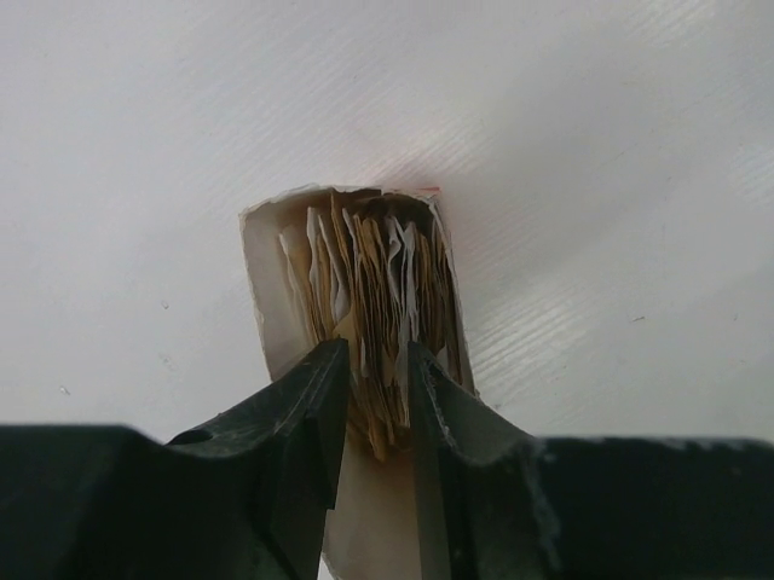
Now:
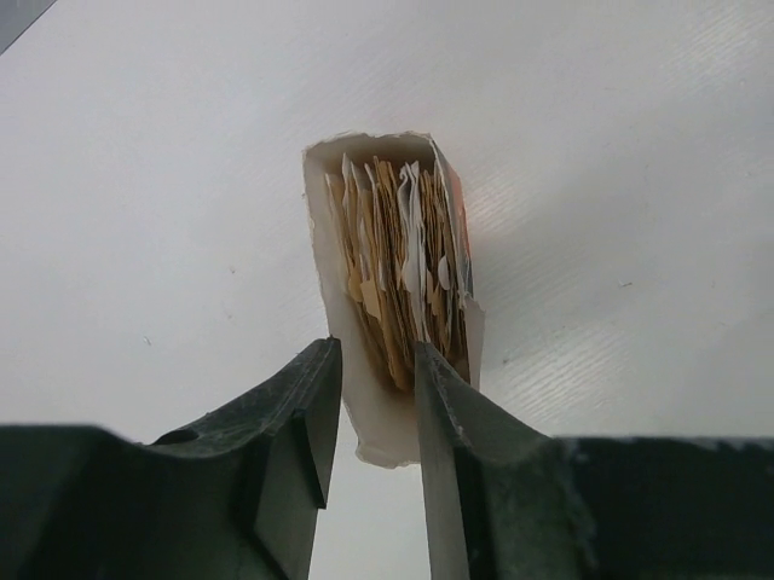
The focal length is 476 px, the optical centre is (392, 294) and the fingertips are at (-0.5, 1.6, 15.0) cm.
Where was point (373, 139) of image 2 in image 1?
[343, 195]
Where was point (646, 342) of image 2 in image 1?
[656, 381]
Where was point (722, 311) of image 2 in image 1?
[743, 346]
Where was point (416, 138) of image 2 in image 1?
[409, 198]
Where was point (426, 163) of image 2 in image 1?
[422, 227]
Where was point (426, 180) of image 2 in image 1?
[423, 249]
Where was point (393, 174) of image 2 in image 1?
[381, 239]
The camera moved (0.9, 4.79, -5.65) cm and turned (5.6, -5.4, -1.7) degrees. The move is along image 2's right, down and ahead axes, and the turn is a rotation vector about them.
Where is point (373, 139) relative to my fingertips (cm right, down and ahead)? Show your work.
In image 1: (343, 195)
Lens distortion: small
Corrected for the turn = (343, 195) rotated by (-5.6, 5.4, 1.7) degrees = (391, 242)
Parallax in y = 242 - 139 = 103 px
Pixels from centre = 242 - 294 = -52 px
Depth = (focal length · move down - pixels from centre · move ahead) / parallax = (476 · 4.79 - (-52) · (-5.65)) / 103 = (2280.04 - 293.8) / 103 = 1986.24 / 103 = 19.3 cm
Right of the camera = (x - centre x) · depth / focal length = (373 - 392) · 19.3 / 476 = -0.8 cm
Down from the camera = (y - centre y) · depth / focal length = (139 - 294) · 19.3 / 476 = -6.3 cm
From the fingertips = (right, down, depth) - fingertips = (-0.8, -6.3, 19.3) - (-0.5, 1.6, 15.0) = (-0.3, -7.9, 4.3) cm
Between the fingers? no
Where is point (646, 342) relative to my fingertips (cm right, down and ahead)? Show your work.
In image 1: (656, 381)
Lens distortion: small
Corrected for the turn = (656, 381) rotated by (-5.6, 5.4, 1.7) degrees = (722, 446)
Parallax in y = 446 - 342 = 104 px
Pixels from centre = 446 - 294 = 152 px
Depth = (focal length · move down - pixels from centre · move ahead) / parallax = (476 · 4.79 - 152 · (-5.65)) / 104 = (2280.04 - (-858.8)) / 104 = 3138.84 / 104 = 30.2 cm
Right of the camera ≈ 16.3 cm
Down from the camera ≈ 3.1 cm
From the fingertips = (right, down, depth) - fingertips = (16.3, 3.1, 30.2) - (-0.5, 1.6, 15.0) = (16.8, 1.5, 15.2) cm
Between the fingers? no
